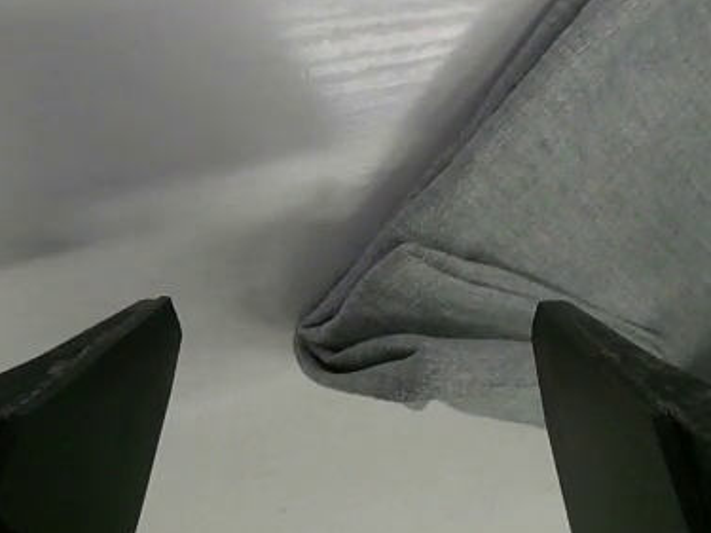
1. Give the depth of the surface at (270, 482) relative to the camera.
Estimated at 23.1 cm.
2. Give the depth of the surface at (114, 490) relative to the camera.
Estimated at 11.8 cm.
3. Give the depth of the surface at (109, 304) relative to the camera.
Estimated at 17.7 cm.
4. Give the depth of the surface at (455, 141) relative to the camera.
Estimated at 19.3 cm.
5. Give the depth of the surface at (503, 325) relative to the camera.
Estimated at 23.3 cm.
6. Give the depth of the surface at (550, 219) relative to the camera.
Estimated at 22.1 cm.
